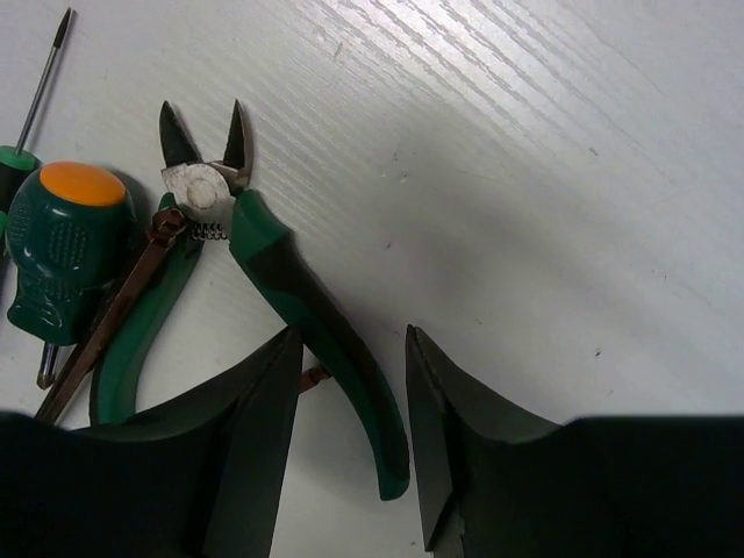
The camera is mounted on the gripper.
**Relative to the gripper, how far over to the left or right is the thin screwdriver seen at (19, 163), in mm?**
Maybe 111 mm to the left.

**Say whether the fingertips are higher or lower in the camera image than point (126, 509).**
In the camera image, the fingertips appear higher than point (126, 509).

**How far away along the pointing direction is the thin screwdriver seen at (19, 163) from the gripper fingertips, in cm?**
4.3 cm along the approach axis.

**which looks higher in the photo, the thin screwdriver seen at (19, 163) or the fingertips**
The thin screwdriver seen at (19, 163) is higher in the photo.

